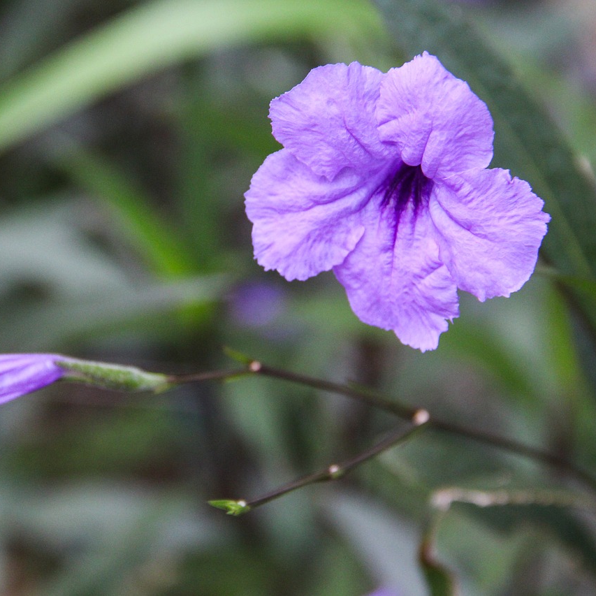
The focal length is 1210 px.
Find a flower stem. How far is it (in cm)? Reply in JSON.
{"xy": [432, 424], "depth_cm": 21.0}
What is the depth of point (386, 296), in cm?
18.3
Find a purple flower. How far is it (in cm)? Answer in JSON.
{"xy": [393, 195], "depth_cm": 18.9}
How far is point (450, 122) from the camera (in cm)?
17.4
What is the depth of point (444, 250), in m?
0.18
